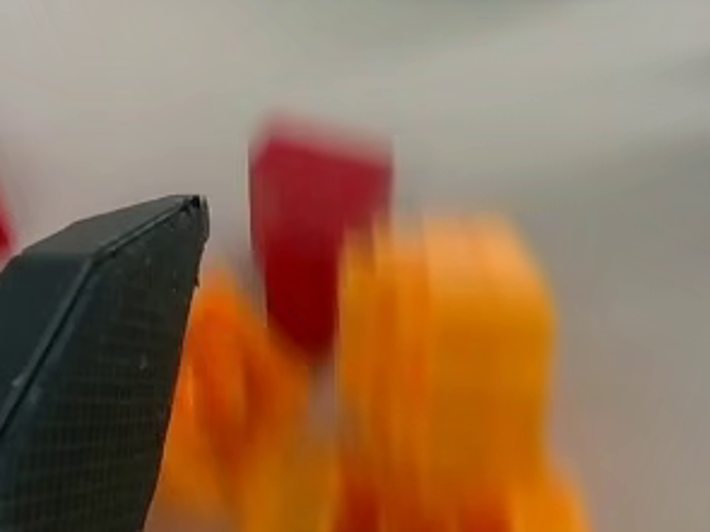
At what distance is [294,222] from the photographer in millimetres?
198

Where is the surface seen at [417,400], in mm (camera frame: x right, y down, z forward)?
(10, 21, 149)

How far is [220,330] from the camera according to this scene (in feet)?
0.591

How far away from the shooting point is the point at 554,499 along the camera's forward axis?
0.148 metres

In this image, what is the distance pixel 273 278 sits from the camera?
0.201 m

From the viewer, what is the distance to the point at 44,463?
0.223 feet

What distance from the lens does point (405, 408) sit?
0.151 metres

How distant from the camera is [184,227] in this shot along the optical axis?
3.89 inches

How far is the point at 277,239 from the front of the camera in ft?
0.651

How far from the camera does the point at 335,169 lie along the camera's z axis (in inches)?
8.30

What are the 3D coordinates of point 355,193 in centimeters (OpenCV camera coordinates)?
(0.0, -1.6, 20.4)

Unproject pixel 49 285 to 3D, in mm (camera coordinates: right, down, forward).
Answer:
(-23, 1, 76)
